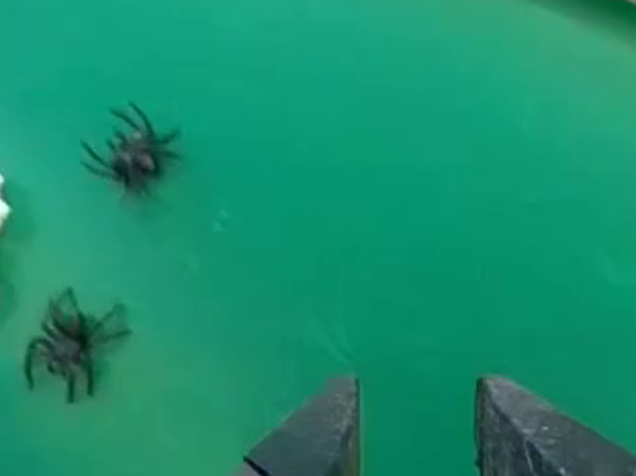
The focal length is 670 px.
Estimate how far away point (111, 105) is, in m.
0.222
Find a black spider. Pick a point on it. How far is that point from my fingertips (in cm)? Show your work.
Where the fingertips would meet: pixel (433, 414), depth ≈ 10.9 cm
Black spider: pixel (140, 148), depth ≈ 21.4 cm
Ahead = object depth − fingertip depth = 21.4 − 10.9 = 10.5 cm
Right of the fingertips ≈ -8.4 cm
Down from the fingertips ≈ -6.8 cm
Distance = √(ahead² + right² + down²) = √(10.5² + (-8.4)² + (-6.8)²) = 15.1 cm
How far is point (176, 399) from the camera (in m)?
0.194
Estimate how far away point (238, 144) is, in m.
0.210
